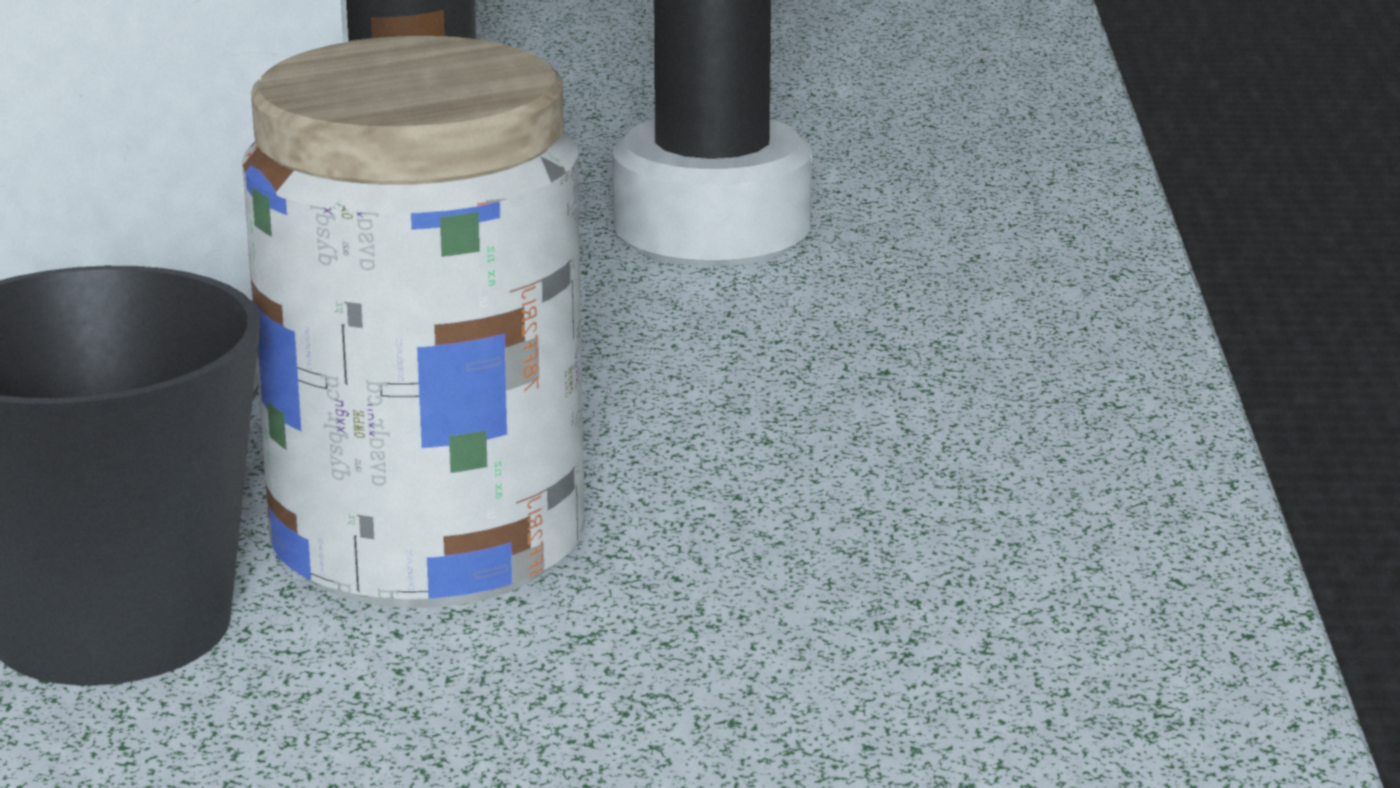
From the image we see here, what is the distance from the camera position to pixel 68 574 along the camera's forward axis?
2.119 ft

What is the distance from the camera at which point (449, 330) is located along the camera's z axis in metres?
0.664

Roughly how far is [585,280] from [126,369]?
9.30 inches

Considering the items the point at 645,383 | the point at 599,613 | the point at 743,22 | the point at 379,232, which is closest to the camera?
the point at 379,232

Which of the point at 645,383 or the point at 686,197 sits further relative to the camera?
the point at 686,197

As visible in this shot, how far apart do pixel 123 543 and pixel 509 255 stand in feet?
0.380

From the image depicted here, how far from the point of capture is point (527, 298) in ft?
2.206

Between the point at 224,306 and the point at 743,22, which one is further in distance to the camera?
the point at 743,22

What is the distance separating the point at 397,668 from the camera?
2.206ft

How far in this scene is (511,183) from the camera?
0.661m

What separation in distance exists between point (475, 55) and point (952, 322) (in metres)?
0.234

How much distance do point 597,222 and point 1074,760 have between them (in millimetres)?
377

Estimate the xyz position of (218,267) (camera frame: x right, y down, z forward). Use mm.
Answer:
(-153, -40, 858)

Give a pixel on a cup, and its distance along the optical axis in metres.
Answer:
(120,468), 0.632 metres

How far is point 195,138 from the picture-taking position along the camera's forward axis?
839 mm

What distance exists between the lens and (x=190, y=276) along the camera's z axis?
2.264ft

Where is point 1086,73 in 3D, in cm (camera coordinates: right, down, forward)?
(16.0, -13.2, 111.6)

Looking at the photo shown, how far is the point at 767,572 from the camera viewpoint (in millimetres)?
719
